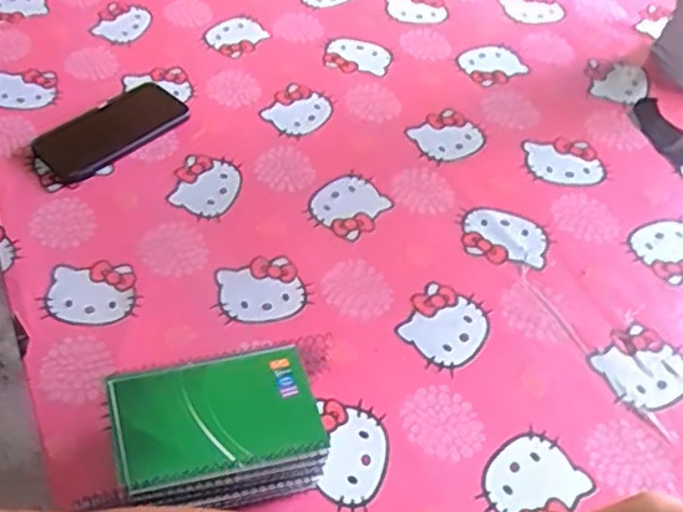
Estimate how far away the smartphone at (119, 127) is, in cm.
79.2
